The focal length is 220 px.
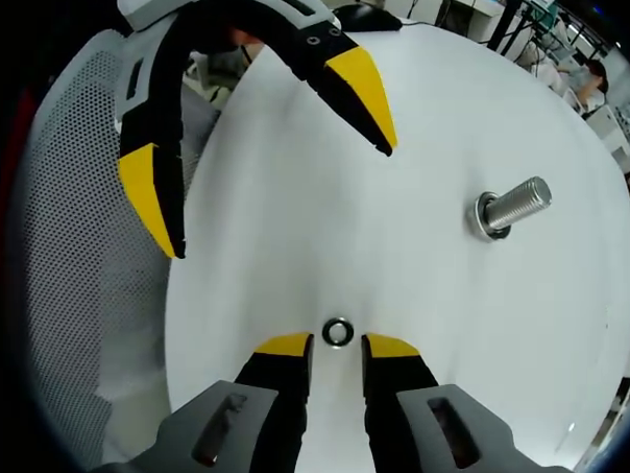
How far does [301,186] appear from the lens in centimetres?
14.7

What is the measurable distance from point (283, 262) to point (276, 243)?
1.3cm

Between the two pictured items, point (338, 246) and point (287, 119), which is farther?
point (287, 119)

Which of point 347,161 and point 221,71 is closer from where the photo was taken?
point 347,161

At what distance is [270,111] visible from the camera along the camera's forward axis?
0.546 ft

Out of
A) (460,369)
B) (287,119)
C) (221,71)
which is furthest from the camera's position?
(221,71)

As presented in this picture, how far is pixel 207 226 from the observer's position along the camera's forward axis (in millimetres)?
147

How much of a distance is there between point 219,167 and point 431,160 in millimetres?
164

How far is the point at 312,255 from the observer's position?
0.448 ft

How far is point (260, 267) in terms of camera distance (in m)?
0.137

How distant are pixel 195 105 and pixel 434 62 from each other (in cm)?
26.7

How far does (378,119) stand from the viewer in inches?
3.06

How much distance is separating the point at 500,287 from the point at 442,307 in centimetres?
5.5

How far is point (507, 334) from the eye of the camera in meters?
0.110

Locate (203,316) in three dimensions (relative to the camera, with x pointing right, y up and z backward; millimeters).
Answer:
(-78, -55, -133)

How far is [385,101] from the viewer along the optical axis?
7.6 cm

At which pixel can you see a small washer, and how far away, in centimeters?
(338, 333), 12.4 centimeters

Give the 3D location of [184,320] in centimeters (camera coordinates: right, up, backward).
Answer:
(-9.7, -6.1, -13.4)
